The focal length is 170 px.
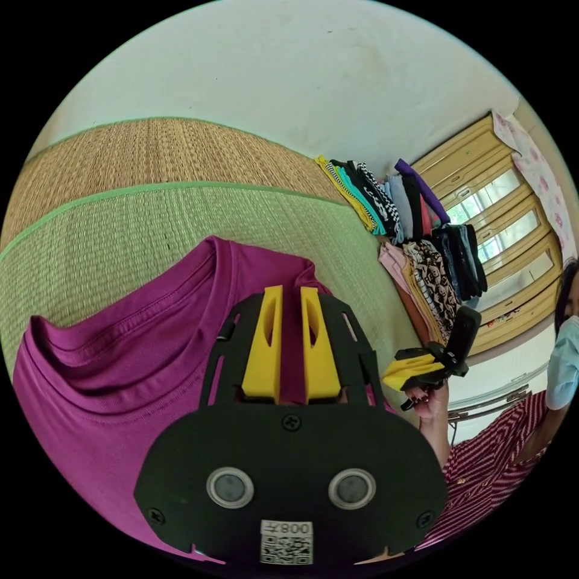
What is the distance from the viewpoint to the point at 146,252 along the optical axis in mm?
156

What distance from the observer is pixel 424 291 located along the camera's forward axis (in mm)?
548

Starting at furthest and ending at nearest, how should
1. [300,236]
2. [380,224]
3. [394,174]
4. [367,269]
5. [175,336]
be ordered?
[394,174] → [380,224] → [367,269] → [300,236] → [175,336]

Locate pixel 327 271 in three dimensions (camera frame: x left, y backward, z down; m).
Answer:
(-0.079, -0.375, -0.054)

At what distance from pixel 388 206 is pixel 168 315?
2.835 ft

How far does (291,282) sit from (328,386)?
0.214 m

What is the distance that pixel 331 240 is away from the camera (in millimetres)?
445

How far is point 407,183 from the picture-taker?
2.763 feet

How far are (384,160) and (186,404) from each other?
5.083 ft

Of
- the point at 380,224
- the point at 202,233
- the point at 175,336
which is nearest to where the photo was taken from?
the point at 175,336

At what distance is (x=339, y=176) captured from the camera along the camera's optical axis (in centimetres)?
68.9

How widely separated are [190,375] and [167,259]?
136 millimetres

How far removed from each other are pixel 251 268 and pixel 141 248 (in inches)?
5.79

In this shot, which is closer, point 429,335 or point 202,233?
point 202,233

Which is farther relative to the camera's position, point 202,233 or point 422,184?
point 422,184

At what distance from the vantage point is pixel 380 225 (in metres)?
0.685

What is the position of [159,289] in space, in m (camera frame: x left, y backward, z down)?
(0.130, -0.138, -0.006)

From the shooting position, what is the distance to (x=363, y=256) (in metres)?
0.555

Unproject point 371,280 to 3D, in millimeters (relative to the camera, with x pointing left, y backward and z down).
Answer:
(-258, -519, -51)

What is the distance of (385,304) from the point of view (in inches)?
20.80

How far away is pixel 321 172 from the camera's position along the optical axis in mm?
672

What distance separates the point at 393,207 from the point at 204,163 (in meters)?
0.763

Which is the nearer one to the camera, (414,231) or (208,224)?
(208,224)
